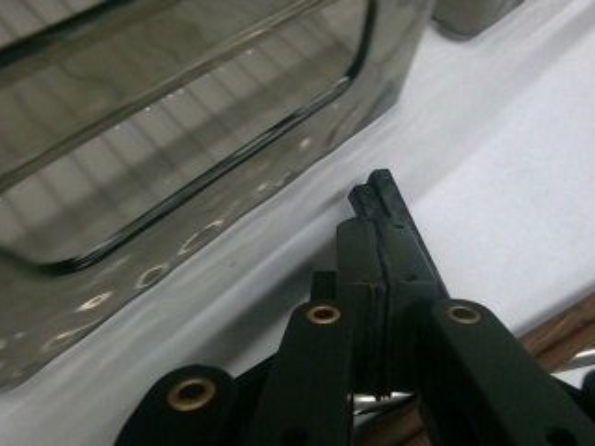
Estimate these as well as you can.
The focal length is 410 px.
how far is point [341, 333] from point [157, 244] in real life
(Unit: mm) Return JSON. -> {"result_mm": 54}
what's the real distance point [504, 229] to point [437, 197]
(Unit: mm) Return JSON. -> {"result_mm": 24}
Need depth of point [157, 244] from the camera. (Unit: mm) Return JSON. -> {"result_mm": 99}
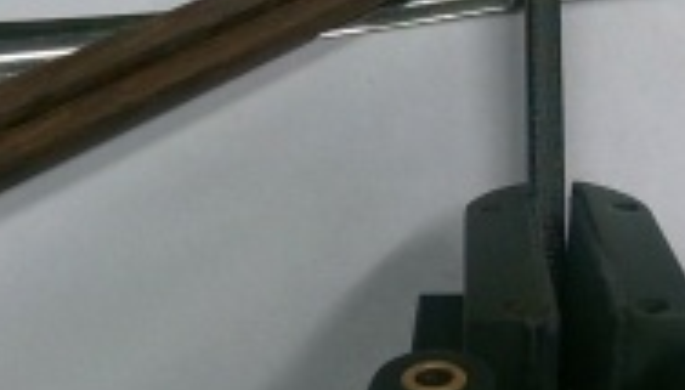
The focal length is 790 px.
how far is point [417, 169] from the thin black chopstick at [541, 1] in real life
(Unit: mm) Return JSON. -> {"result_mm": 35}
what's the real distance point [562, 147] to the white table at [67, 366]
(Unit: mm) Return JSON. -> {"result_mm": 74}
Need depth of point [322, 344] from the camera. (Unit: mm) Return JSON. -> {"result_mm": 112}
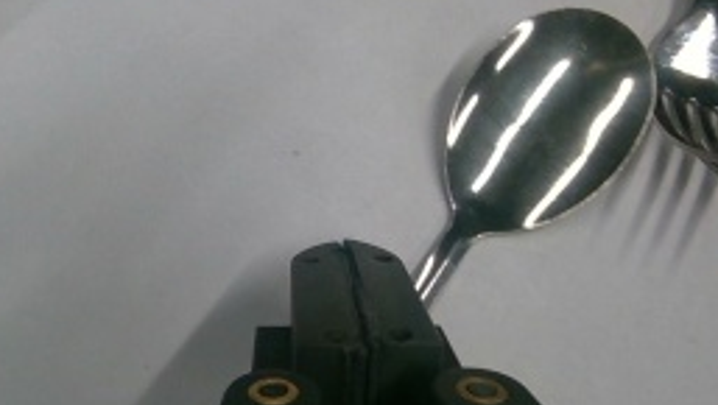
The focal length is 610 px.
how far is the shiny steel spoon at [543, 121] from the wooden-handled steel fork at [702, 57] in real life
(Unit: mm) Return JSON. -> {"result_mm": 58}
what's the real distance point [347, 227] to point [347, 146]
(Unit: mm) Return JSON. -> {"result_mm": 19}
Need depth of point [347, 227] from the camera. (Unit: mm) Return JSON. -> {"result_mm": 124}
